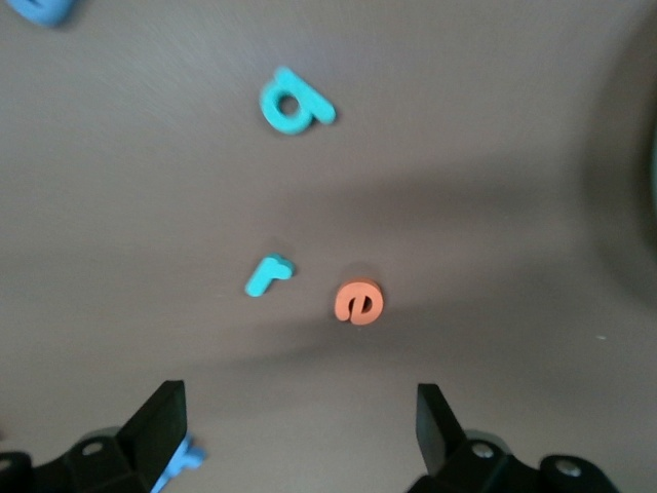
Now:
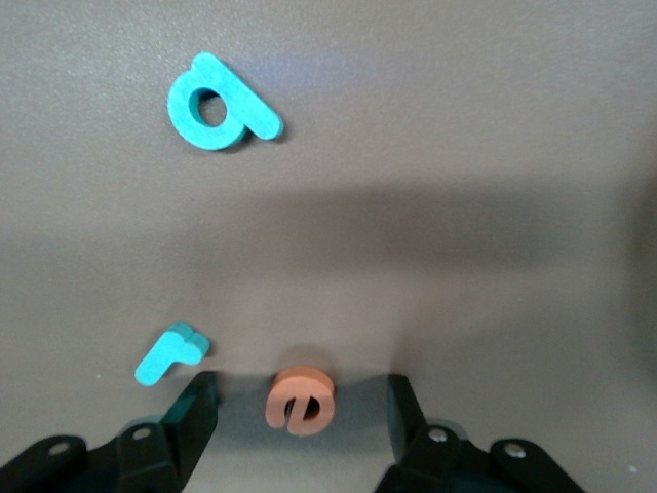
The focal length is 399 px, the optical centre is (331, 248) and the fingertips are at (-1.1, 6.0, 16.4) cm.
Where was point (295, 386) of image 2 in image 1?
[355, 289]
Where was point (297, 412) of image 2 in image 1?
[356, 308]
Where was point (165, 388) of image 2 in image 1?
[266, 299]
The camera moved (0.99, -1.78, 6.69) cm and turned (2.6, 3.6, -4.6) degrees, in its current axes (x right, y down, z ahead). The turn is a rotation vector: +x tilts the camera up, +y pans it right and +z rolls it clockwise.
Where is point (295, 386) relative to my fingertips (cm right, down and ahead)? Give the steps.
Same point in image 1: (355, 289)
Lens distortion: small
Corrected for the turn = (355, 289) rotated by (-2.6, -3.6, 4.6) degrees = (326, 308)
Disparity in y = 308 − 386 = -78 px
Pixels from centre = 308 − 248 = 60 px
Depth = (focal length × move down − pixels from centre × move ahead) / disparity = (399 × (-1.78) − 60 × 6.69) / (-78) = (-710.22 − 401.4) / (-78) = -1111.62 / (-78) = 14.3 cm
Right of the camera = (x − centre x) × depth / focal length = (295 − 331) × 14.3 / 399 = -1.3 cm
Down from the camera = (y − centre y) × depth / focal length = (386 − 248) × 14.3 / 399 = 4.9 cm
From the fingertips = (right, down, depth) − fingertips = (-1.3, 4.9, 14.3) − (-1.1, 6.0, 16.4) = (-0.2, -1.1, -2.1) cm
Would closing now pinch that exact spot? maybe
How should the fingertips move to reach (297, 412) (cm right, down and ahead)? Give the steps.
Same point in image 1: (356, 308)
Lens distortion: small
Corrected for the turn = (356, 308) rotated by (-2.6, -3.6, 4.6) degrees = (325, 327)
Disparity in y = 327 − 412 = -85 px
Pixels from centre = 327 − 248 = 79 px
Depth = (focal length × move down − pixels from centre × move ahead) / disparity = (399 × (-1.78) − 79 × 6.69) / (-85) = (-710.22 − 528.51) / (-85) = -1238.73 / (-85) = 14.6 cm
Right of the camera = (x − centre x) × depth / focal length = (297 − 331) × 14.6 / 399 = -1.2 cm
Down from the camera = (y − centre y) × depth / focal length = (412 − 248) × 14.6 / 399 = 6.0 cm
From the fingertips = (right, down, depth) − fingertips = (-1.2, 6.0, 14.6) − (-1.1, 6.0, 16.4) = (-0.1, 0.0, -1.8) cm
Would closing now pinch that exact spot? yes
